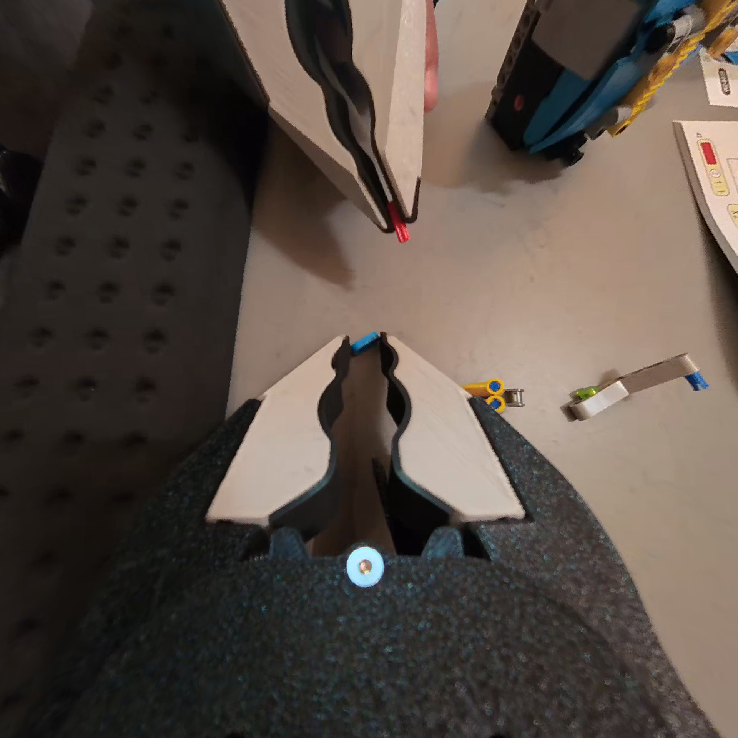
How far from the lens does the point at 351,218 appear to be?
0.562 ft

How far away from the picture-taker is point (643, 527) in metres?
0.142

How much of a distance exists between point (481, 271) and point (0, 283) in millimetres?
249

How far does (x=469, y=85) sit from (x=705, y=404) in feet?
0.741

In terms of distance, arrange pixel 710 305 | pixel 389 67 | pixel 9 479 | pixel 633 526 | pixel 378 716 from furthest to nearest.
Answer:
pixel 710 305 → pixel 633 526 → pixel 9 479 → pixel 389 67 → pixel 378 716

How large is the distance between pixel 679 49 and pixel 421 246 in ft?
0.394

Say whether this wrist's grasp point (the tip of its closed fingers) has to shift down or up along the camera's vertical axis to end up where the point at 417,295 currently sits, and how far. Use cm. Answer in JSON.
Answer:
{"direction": "up", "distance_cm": 2.4}

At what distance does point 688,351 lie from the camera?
0.161 meters

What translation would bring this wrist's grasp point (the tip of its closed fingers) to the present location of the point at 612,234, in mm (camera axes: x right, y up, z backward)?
(138, 61, -22)

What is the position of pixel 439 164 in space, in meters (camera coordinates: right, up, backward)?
(0.041, 0.120, -0.181)

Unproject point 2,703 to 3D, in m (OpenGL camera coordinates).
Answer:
(-0.122, -0.112, -0.103)

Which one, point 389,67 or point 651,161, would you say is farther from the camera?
point 651,161

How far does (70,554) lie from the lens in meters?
0.113

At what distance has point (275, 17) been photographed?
0.344 feet

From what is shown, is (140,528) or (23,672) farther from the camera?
(23,672)

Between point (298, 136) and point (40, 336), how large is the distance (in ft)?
0.443

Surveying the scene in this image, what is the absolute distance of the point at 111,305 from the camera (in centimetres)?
13.4

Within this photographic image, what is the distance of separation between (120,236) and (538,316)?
20.7cm

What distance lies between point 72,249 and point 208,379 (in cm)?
8.6

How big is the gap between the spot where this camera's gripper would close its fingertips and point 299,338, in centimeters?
3.4

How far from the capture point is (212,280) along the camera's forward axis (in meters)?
0.141

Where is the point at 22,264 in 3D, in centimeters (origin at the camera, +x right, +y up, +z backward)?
(-15.3, 4.6, -13.7)

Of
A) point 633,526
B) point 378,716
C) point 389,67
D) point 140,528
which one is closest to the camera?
point 378,716

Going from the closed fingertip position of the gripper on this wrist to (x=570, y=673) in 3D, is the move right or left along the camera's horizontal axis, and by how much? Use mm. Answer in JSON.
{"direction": "right", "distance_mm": 27}

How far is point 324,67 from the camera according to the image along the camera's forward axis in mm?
125

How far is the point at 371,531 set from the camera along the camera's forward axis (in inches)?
5.44

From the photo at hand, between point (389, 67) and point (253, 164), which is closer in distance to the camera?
point (389, 67)
